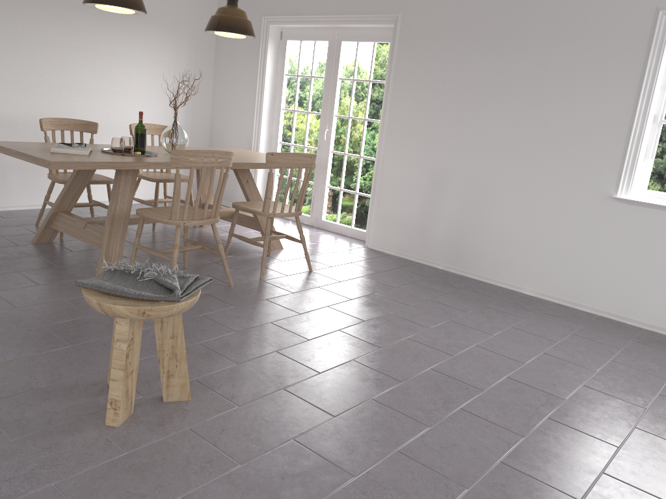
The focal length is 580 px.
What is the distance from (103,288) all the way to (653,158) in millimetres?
3701

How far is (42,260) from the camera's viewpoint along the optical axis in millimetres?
3949

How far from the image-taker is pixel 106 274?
2.27 m

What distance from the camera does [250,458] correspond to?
2.03 metres

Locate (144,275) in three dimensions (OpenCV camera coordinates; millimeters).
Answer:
(-748, 105, 2293)

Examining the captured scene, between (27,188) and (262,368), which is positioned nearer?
(262,368)

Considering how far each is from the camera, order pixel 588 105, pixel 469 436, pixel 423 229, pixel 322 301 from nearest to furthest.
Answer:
pixel 469 436 → pixel 322 301 → pixel 588 105 → pixel 423 229

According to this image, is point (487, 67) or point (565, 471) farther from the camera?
point (487, 67)

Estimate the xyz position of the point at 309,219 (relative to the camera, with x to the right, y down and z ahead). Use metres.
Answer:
(-0.25, -0.32, 6.16)

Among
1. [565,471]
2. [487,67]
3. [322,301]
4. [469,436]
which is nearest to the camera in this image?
[565,471]

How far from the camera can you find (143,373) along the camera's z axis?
8.34 ft

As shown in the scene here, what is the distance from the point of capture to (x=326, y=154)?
233 inches

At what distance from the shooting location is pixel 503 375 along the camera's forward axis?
296 cm

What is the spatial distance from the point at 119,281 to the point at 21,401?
1.94 feet

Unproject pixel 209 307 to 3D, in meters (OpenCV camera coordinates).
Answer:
(-0.74, 0.35, 3.43)

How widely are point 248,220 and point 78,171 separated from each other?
1.41 meters

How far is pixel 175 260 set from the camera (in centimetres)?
352

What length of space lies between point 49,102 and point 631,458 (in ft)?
17.5

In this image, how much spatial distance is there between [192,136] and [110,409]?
4.92 metres

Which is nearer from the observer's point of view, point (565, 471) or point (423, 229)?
point (565, 471)

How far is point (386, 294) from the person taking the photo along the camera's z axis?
160 inches

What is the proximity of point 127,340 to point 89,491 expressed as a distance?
1.72 ft

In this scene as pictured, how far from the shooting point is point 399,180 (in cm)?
515
